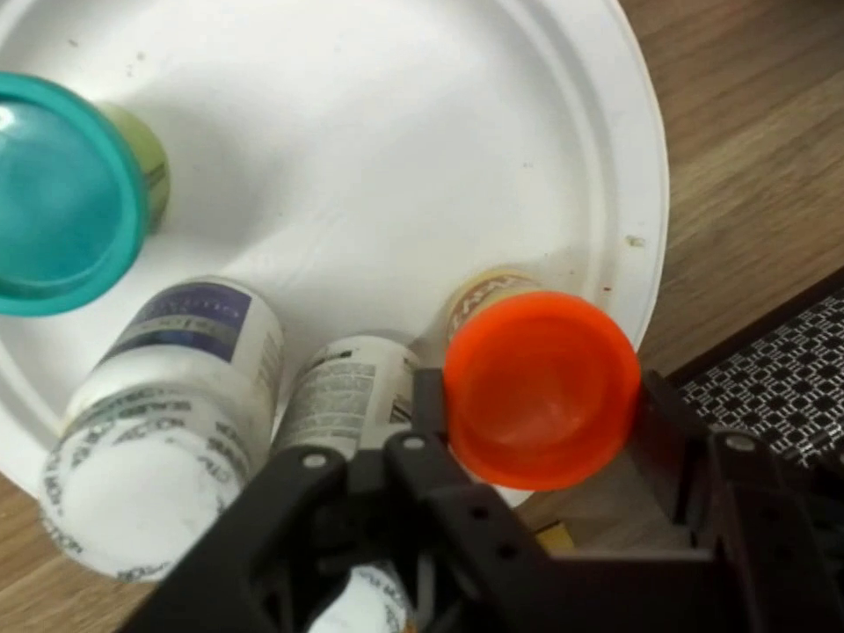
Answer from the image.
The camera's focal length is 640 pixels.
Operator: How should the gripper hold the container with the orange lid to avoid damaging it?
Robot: Firmly but gently, without crushing it
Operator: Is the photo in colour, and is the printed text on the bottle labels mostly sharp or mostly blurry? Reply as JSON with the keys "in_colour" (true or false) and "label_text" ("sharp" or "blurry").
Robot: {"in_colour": true, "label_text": "blurry"}
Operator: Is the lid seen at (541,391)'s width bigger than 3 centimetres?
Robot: yep
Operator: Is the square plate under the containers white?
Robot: The plate is white, but it is round rather than square.
